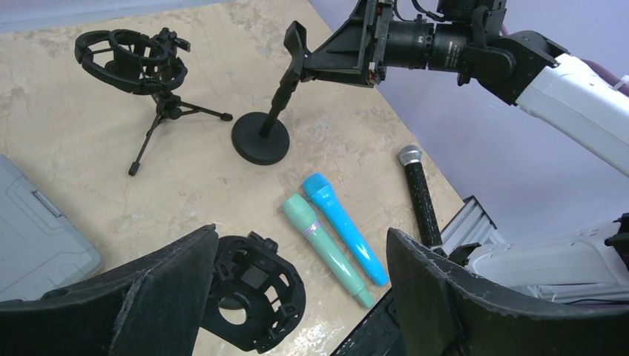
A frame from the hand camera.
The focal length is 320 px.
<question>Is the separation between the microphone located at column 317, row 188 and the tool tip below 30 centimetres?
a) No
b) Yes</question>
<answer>a</answer>
